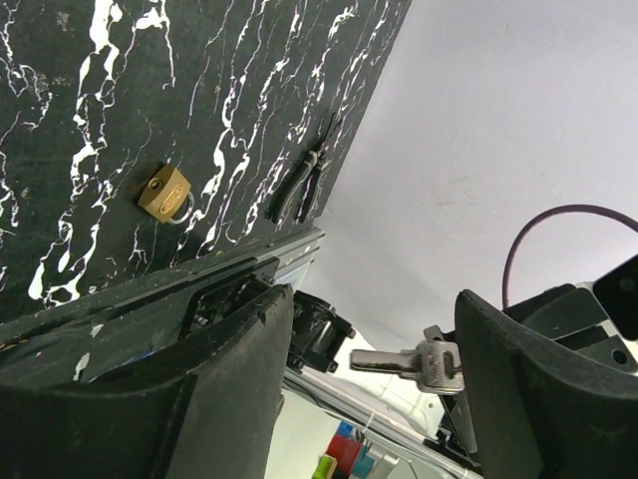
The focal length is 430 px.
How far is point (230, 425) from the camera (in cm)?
8.7
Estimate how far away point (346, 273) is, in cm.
82.6
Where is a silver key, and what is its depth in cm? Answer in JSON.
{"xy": [412, 364], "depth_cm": 15.7}
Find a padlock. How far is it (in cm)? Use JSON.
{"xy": [165, 193], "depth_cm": 31.1}
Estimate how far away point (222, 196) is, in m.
0.415
